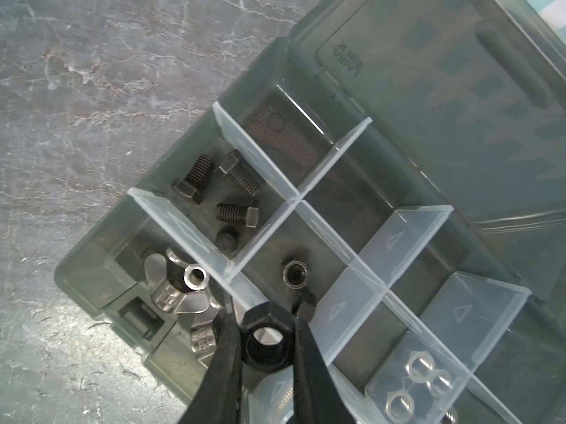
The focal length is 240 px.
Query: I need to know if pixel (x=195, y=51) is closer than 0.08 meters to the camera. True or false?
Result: false
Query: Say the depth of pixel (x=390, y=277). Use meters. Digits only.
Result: 0.151
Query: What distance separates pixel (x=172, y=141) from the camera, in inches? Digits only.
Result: 7.2
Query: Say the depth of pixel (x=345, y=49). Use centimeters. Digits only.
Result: 18.6
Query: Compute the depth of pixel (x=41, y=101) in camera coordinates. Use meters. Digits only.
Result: 0.168
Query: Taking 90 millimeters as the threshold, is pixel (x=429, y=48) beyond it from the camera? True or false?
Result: true
